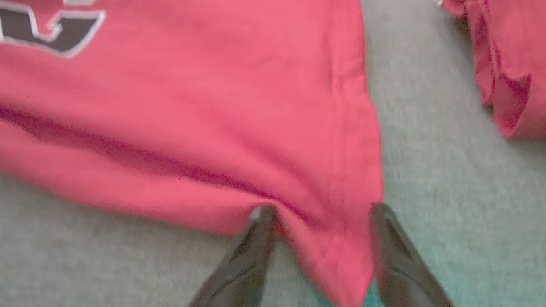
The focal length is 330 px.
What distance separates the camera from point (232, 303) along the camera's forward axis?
0.249 feet

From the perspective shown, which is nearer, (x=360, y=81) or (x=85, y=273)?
(x=85, y=273)

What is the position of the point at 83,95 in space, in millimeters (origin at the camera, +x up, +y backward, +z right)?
(23, -149, -77)

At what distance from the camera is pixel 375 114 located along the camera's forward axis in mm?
138

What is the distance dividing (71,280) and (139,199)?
3.1 centimetres

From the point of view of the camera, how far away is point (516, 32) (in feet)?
0.468

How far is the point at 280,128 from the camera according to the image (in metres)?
0.134

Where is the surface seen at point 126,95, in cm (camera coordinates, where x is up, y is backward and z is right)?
(2.3, -15.0, -6.0)

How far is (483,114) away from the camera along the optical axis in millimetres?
151

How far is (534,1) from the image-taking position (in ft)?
0.485

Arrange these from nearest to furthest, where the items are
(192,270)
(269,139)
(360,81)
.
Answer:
(192,270), (269,139), (360,81)

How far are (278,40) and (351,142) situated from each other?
2.88 inches

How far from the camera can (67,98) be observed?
5.84 inches

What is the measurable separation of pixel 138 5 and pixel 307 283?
171mm

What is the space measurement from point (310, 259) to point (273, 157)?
0.042 metres

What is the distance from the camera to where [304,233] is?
0.107m

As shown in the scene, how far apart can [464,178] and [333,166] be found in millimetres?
56

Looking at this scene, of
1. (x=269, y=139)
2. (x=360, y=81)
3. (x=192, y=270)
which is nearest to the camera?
(x=192, y=270)

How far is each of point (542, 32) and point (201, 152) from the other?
0.159 meters

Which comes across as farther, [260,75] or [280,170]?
[260,75]

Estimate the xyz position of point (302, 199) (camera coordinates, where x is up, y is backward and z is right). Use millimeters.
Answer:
(-16, -115, 10)

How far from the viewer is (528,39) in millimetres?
141

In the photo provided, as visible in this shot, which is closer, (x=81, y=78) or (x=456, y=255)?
(x=456, y=255)
